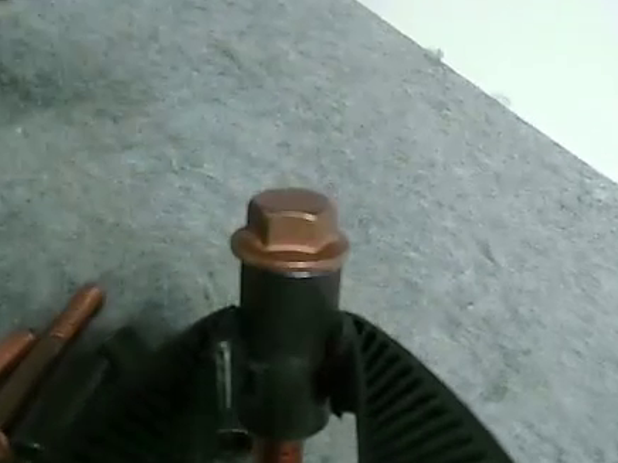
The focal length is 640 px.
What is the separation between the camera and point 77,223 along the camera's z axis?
25.2 cm

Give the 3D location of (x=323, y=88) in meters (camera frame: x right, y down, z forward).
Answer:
(0.009, -0.090, 0.396)

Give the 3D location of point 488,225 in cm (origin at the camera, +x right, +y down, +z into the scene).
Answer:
(9.9, -0.3, 35.2)

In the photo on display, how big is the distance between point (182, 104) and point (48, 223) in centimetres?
11.1

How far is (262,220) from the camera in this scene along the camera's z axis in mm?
114

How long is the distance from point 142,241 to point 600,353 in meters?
0.220

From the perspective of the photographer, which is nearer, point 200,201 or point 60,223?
point 60,223

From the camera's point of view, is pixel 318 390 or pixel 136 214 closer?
pixel 318 390

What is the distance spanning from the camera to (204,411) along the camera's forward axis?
101 millimetres

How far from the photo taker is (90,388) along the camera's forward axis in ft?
0.663

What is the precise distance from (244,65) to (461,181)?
148 millimetres

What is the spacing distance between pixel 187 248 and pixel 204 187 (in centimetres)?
4.1

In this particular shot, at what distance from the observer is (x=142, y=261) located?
0.250 metres

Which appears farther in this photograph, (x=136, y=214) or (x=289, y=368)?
(x=136, y=214)

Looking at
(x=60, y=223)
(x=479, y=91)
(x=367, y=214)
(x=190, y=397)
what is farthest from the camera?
(x=479, y=91)

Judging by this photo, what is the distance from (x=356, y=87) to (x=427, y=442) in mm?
344

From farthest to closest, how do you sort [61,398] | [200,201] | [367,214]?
[367,214] > [200,201] > [61,398]

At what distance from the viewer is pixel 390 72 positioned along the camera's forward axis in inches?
17.47

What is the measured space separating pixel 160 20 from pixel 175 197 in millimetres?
157

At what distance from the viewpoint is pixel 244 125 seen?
0.339 metres

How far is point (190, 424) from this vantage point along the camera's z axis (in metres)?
0.094

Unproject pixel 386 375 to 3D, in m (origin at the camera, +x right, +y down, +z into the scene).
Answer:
(0.013, 0.024, 0.109)

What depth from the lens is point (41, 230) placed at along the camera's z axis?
0.799ft
